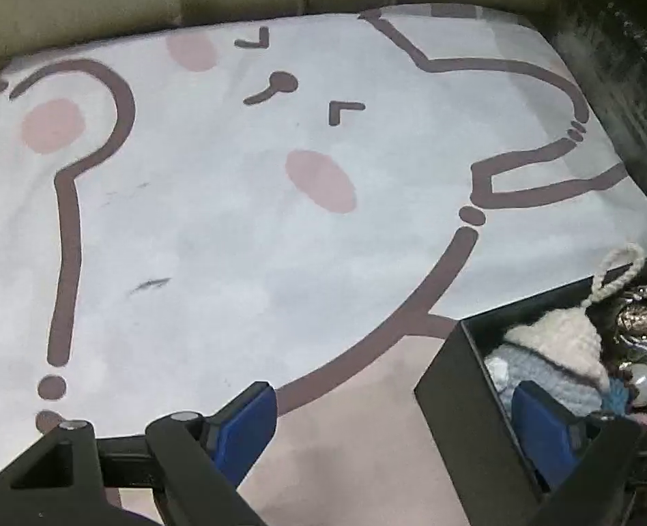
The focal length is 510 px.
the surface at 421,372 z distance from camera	8.7 in
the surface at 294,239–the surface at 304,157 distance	2.1 in
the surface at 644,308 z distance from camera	7.7 in
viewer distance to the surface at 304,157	11.0 in
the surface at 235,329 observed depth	8.9 in
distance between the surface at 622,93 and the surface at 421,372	9.5 in
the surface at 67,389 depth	8.1 in
